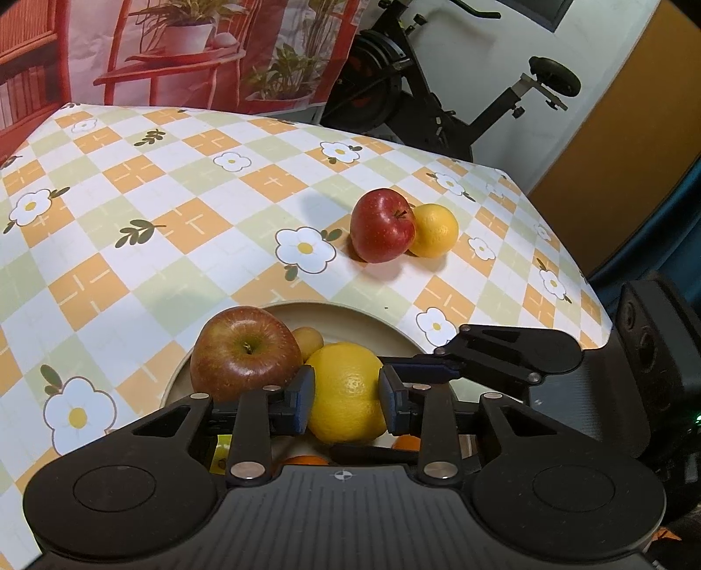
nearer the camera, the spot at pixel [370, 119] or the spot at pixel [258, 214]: The spot at pixel [258, 214].
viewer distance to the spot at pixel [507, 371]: 17cm.
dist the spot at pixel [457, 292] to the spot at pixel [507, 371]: 16cm.
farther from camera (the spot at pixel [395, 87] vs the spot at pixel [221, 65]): The spot at pixel [395, 87].
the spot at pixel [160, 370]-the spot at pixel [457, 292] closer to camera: The spot at pixel [160, 370].
